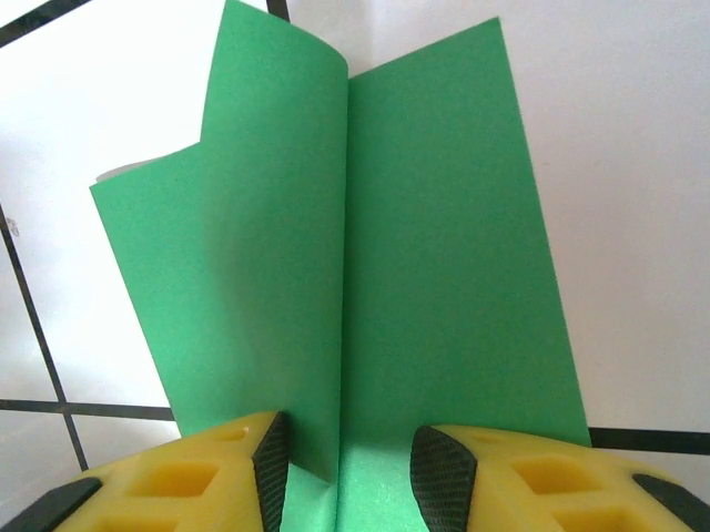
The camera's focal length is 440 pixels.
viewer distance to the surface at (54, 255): 103 millimetres.
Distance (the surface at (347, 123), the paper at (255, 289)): 36 millimetres.
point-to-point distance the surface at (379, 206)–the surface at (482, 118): 21 millimetres.
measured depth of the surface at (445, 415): 78 millimetres.
